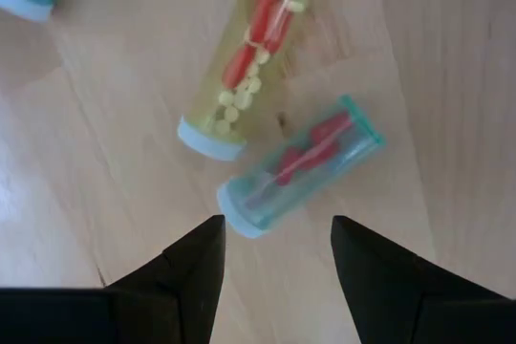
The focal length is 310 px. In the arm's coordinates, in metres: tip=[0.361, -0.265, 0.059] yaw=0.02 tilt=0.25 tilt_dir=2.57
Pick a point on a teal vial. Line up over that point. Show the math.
Teal vial: pixel (302, 167)
Where the gripper would land: (284, 203)
Offset right in the image ≈ 0.007 m
Offset up in the image ≈ 0.016 m
Image right, in the arm's axes = (cos(yaw), sin(yaw)) = (cos(0.02), sin(0.02)) = (1.000, 0.020)
Image up, in the arm's axes = (-sin(yaw), cos(yaw)) = (-0.020, 1.000)
Move = offset right × image right + offset up × image up = 0.007 × (1.000, 0.020) + 0.016 × (-0.020, 1.000) = (0.007, 0.016) m
Target = tip + move = (0.361, -0.265) + (0.007, 0.016) = (0.368, -0.249) m
Length of the move = √(0.007² + 0.016²) = 0.017 m
Lined up before the move (within 0.02 m)? 0.017 < 0.02, so yes
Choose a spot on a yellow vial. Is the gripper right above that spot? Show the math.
Yellow vial: pixel (244, 78)
Where the gripper would land: (284, 203)
Offset right in the image ≈ -0.018 m
Offset up in the image ≈ 0.053 m
Image right, in the arm's axes = (cos(yaw), sin(yaw)) = (cos(0.02), sin(0.02)) = (1.000, 0.020)
Image up, in the arm's axes = (-sin(yaw), cos(yaw)) = (-0.020, 1.000)
Move = offset right × image right + offset up × image up = -0.018 × (1.000, 0.020) + 0.053 × (-0.020, 1.000) = (-0.019, 0.053) m
Target = tip + move = (0.361, -0.265) + (-0.019, 0.053) = (0.342, -0.212) m
Length of the move = √((-0.019)² + 0.053²) = 0.056 m
Lined up (within 0.02 m)? 0.056 ≥ 0.02, so no
